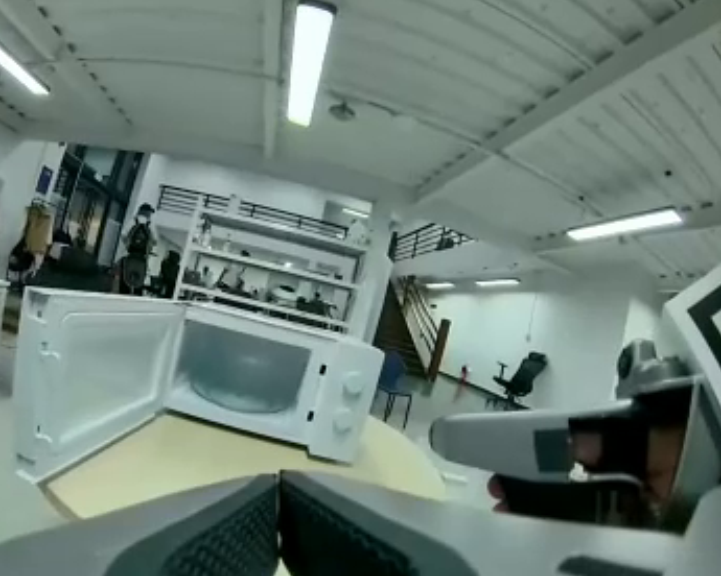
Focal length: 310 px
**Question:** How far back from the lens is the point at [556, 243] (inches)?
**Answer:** The point at [556, 243] sits about 172.0 in away.

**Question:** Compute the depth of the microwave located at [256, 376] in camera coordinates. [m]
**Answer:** I'd estimate 0.830 m.

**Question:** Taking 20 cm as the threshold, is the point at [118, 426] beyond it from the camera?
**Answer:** Yes

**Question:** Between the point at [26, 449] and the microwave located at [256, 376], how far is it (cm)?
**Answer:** Best guess: 63.1 cm.

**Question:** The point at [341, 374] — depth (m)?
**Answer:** I'd say 0.616 m.

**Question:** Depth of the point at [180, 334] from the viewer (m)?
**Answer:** It's 0.582 m away.

